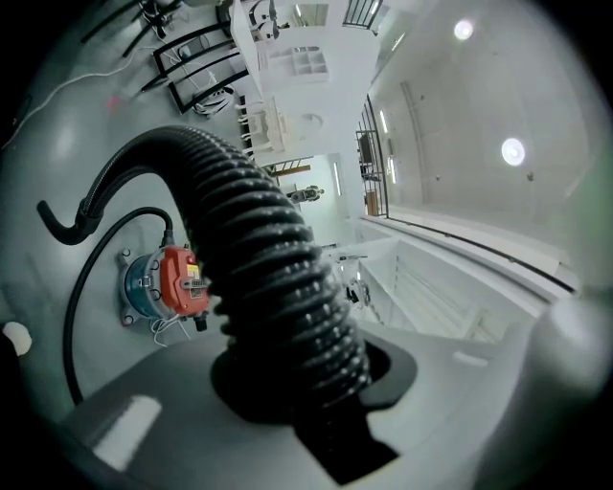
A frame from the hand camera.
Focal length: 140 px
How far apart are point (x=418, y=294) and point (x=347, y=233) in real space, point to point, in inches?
164.7 inches
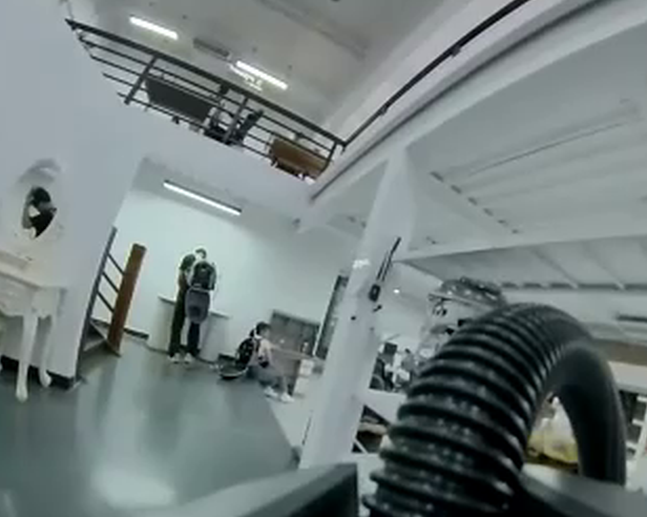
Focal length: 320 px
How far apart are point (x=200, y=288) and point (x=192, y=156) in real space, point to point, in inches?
69.2 inches
